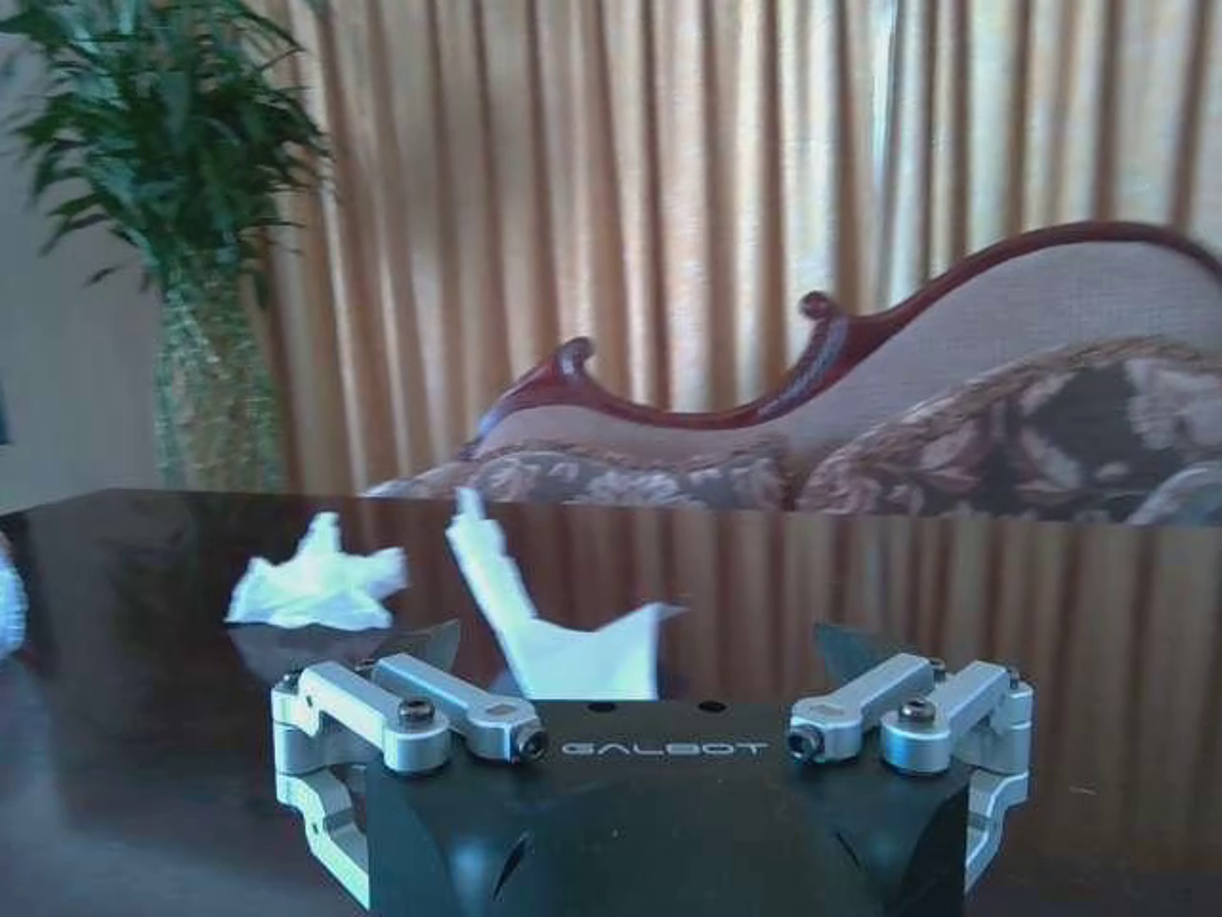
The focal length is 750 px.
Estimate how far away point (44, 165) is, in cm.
180.8
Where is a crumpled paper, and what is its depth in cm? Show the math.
Location: (314, 583)
Edge pixels: (248, 567), (406, 575)
Apparent size = √((406 − 248)² + (575 − 567)²) = 158 px
True size ≈ 7.9 cm
Distance = focal length × true size / apparent size = 750 × 7.9 / 158 = 37.5 cm
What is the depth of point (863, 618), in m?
0.359
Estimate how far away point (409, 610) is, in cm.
40.0
